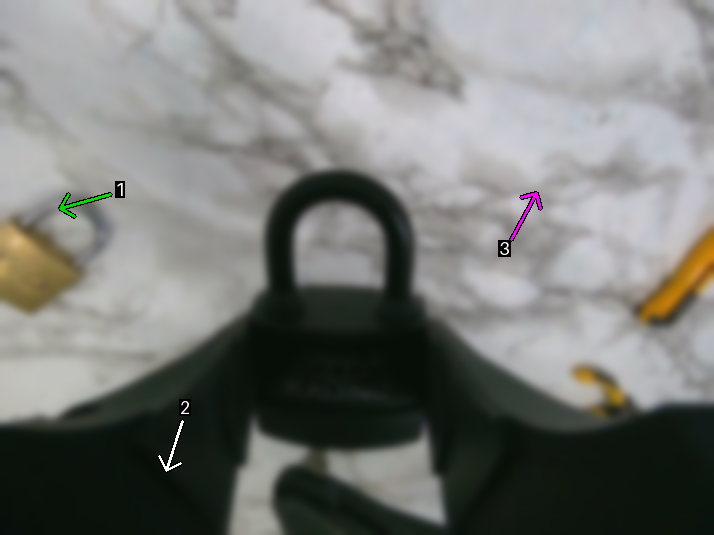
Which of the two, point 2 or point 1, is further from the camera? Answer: Point 1
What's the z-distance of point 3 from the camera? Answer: 283 mm
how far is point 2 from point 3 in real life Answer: 270 mm
